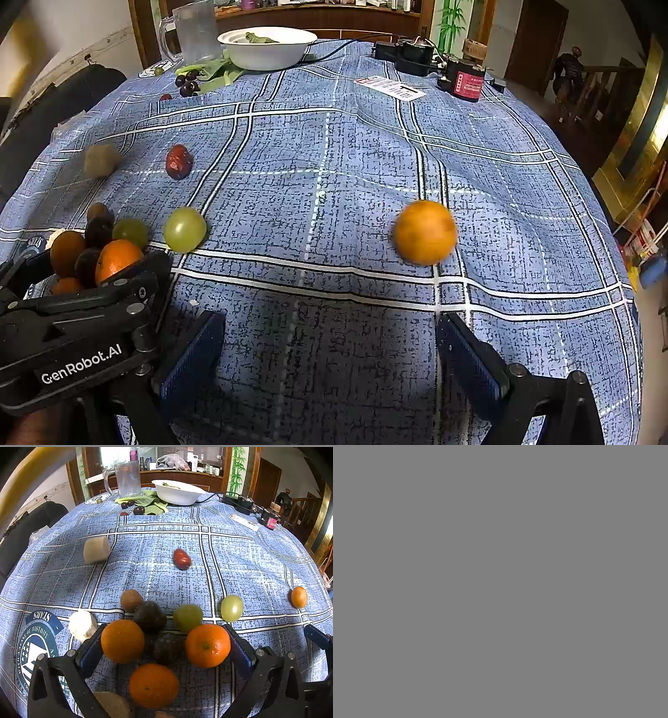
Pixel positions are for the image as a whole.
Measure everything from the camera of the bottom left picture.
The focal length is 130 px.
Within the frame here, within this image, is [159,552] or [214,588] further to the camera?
[159,552]

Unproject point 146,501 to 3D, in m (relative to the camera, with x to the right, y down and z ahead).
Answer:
(-0.053, -0.235, 0.292)

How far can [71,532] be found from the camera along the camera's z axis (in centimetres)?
22.1

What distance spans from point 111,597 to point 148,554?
0.254 ft

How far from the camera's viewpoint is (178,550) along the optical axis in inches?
6.06

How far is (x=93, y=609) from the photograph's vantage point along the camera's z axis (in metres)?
0.121

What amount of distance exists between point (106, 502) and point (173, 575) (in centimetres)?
42.6

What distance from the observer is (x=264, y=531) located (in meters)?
0.247

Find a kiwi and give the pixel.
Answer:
(113, 705)

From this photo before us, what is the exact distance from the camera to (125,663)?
77mm

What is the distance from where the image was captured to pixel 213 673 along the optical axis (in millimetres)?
87

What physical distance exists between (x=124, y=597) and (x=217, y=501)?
45.3 centimetres

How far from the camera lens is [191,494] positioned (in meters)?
0.250

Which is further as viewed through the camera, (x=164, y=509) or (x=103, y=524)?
(x=164, y=509)

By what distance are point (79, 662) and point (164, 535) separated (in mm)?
199

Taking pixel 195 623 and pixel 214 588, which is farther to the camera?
pixel 214 588

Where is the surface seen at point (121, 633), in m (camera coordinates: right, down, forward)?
(-0.029, 0.031, 0.078)

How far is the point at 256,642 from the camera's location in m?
0.098
